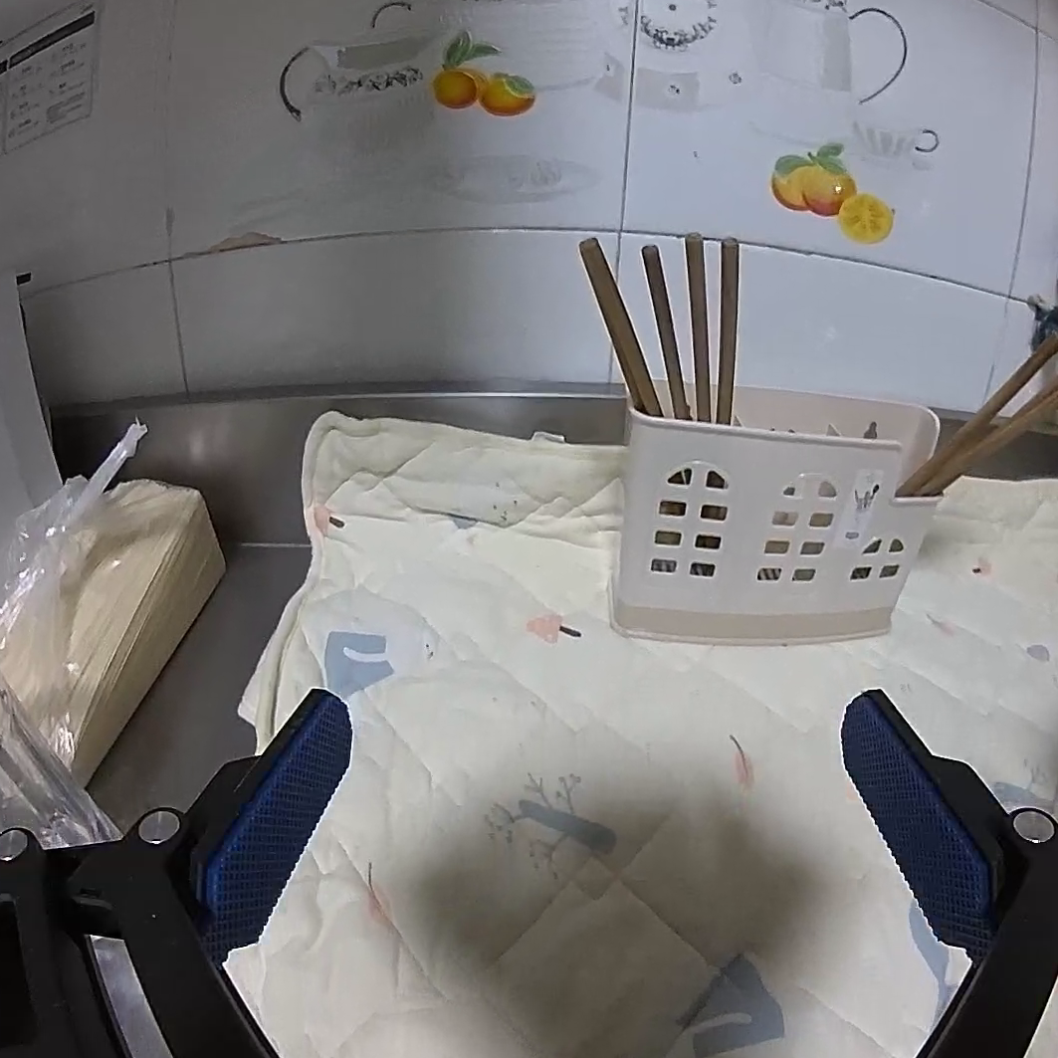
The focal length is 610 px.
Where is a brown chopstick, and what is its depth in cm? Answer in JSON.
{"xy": [642, 393], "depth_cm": 29.0}
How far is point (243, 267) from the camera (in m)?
0.351
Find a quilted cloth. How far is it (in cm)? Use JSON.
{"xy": [598, 897], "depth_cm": 22.3}
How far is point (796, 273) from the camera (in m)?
0.390
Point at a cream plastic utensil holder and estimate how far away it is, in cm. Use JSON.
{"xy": [769, 529], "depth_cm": 32.5}
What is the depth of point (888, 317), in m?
0.409
